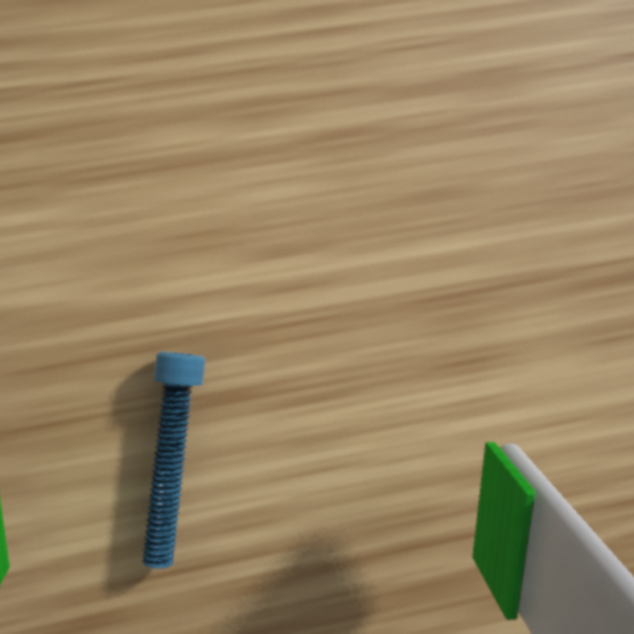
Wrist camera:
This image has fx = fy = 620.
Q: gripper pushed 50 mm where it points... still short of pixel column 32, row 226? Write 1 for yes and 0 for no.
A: 0
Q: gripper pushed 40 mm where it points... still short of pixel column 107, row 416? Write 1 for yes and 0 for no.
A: 0
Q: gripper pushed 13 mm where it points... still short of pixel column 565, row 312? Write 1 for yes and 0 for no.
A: 1
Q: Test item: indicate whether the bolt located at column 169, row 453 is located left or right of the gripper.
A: That's left.
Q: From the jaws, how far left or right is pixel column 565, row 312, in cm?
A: Just about 6.7 cm to the right.
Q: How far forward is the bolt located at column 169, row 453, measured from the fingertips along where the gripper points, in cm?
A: I'd say 1.0 cm.
